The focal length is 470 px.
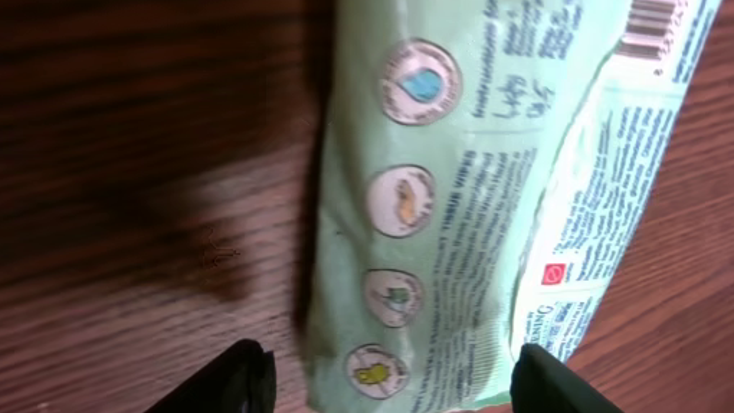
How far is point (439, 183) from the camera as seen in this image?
7.5 centimetres

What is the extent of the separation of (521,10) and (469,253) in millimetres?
41

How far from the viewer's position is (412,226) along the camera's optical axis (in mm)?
78

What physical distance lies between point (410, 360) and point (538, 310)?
0.109 ft

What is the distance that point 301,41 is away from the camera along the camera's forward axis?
0.275 ft

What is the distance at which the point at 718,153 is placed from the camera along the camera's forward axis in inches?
5.29

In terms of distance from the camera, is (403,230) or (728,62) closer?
(403,230)

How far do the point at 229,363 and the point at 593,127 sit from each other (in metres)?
0.08

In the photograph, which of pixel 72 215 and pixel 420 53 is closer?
pixel 420 53

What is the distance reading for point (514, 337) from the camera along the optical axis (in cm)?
10.4

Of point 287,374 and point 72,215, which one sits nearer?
point 72,215

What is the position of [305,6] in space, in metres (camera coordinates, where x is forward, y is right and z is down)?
(0.081, -0.011, -0.035)

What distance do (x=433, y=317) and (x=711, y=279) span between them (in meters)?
0.14

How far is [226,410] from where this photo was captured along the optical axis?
7.8 centimetres

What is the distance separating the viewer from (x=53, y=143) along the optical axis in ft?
0.26

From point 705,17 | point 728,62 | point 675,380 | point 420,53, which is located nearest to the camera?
point 420,53

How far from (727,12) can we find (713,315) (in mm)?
123

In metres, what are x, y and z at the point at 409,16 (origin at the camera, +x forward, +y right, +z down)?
(0.061, 0.006, -0.025)

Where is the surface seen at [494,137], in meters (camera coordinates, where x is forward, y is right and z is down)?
(0.073, 0.020, -0.011)

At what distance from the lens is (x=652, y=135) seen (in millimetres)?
92

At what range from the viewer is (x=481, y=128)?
0.07m

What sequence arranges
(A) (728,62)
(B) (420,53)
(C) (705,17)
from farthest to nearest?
(A) (728,62) → (C) (705,17) → (B) (420,53)

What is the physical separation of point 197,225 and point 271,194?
0.02 m
